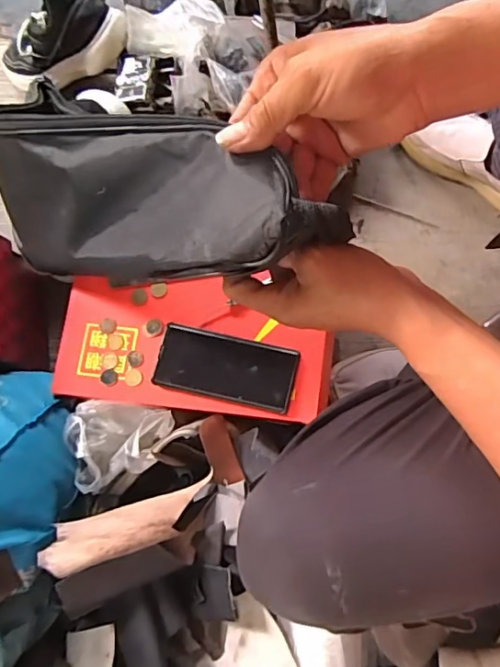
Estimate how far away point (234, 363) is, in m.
0.613
